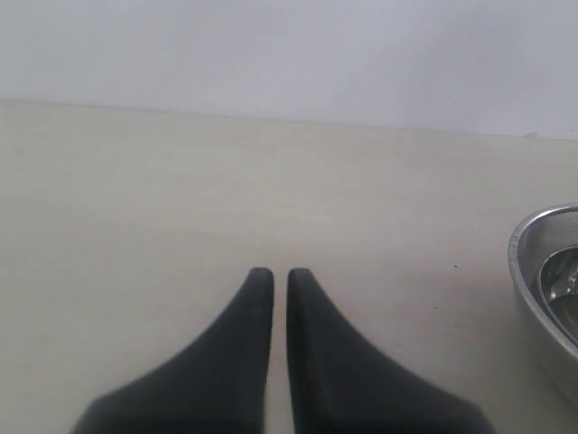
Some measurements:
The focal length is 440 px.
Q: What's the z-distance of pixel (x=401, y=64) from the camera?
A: Maybe 24.7 in.
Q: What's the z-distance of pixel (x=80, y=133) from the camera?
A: Maybe 24.0 in.
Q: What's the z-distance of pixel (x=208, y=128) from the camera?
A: Maybe 25.5 in.
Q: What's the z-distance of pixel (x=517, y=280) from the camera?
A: Maybe 11.6 in.
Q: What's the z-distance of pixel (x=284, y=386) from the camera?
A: Maybe 12.1 in.
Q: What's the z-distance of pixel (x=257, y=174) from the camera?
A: Maybe 21.3 in.
